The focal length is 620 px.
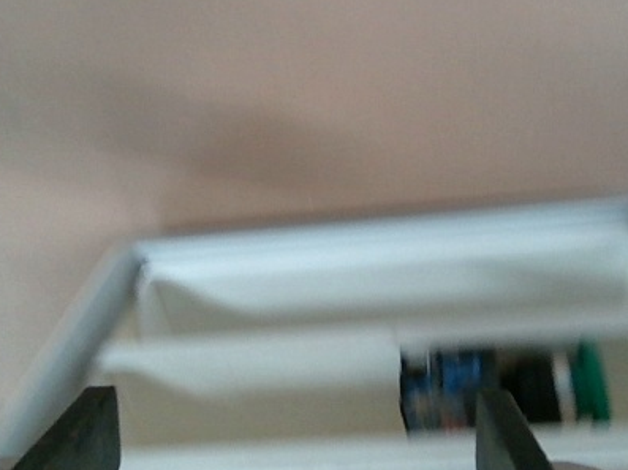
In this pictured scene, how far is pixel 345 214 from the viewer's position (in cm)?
32.9

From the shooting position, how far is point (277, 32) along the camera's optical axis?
28.0cm

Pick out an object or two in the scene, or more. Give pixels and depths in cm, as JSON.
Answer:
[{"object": "white drawer lip", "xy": [299, 469], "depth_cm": 19.7}, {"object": "green-capped button", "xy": [570, 382], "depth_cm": 22.6}]

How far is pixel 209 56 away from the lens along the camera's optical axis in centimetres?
29.1

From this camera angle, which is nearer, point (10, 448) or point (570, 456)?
point (570, 456)

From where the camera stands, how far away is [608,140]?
0.29 meters

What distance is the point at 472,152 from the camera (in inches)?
11.84

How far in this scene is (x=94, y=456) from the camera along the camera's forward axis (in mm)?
143

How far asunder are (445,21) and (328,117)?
0.236 feet

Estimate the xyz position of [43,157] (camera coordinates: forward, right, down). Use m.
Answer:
(0.332, -0.146, -0.042)

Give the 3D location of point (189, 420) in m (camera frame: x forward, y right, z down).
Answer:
(0.283, -0.056, 0.083)

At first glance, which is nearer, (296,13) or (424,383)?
(424,383)

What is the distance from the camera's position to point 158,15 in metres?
0.28

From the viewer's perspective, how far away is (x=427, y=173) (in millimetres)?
310

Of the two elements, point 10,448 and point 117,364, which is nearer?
point 10,448

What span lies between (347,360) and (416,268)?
75 millimetres

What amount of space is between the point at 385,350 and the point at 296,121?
0.12m

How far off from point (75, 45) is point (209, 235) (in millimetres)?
116
